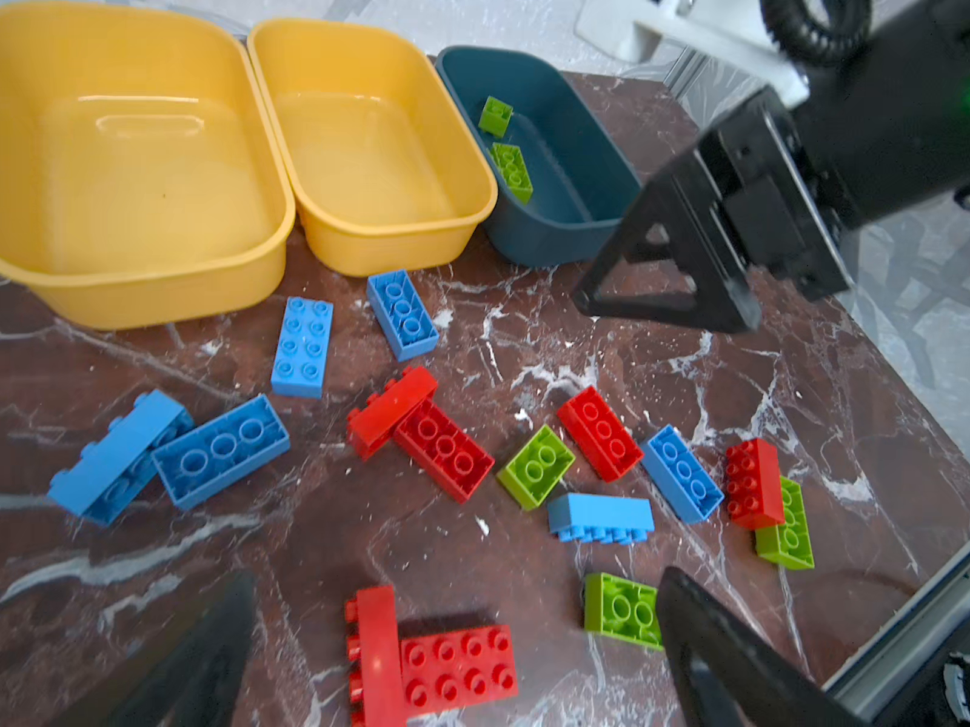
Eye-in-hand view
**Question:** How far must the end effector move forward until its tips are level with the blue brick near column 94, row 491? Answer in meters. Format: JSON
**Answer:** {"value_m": 0.094}

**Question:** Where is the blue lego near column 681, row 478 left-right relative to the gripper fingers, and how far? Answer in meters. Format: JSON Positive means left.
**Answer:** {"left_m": -0.179}

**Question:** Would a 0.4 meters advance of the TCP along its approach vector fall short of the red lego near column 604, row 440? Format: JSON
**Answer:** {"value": false}

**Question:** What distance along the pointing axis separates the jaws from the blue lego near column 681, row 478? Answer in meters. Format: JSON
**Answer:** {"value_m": 0.182}

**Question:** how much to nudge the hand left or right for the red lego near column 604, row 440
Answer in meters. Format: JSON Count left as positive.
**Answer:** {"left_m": -0.120}

